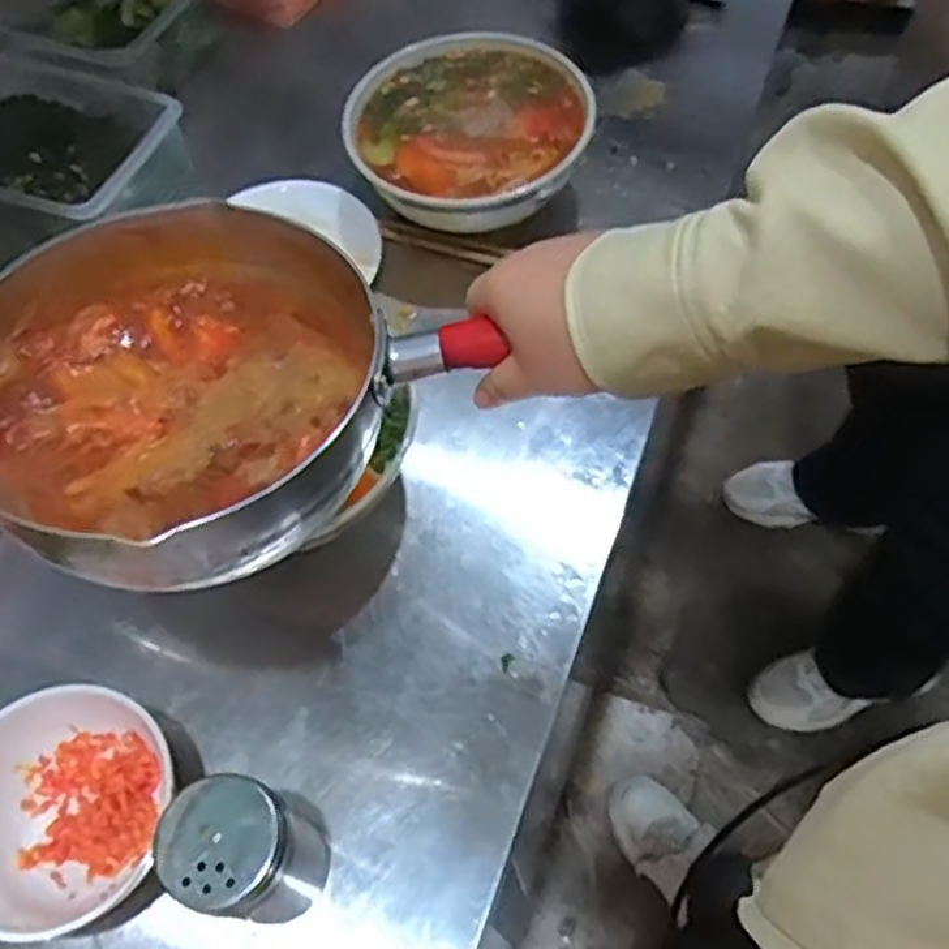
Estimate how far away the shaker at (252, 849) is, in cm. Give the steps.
Opposite edges: (153, 848), (329, 849)
True size ~ 9.7 cm
Apparent size = sqrt((329 - 153)**2 + (849 - 848)**2) = 176 px
Focal length ~ 910 px
Depth = focal length * true size / apparent size = 910 * 9.7 / 176 = 50.2 cm
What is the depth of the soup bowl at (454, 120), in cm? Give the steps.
Opposite edges: (340, 128), (595, 128)
True size ~ 22.0 cm
Apparent size = 595 - 340 = 255 px
Depth = focal length * true size / apparent size = 910 * 22.0 / 255 = 78.5 cm
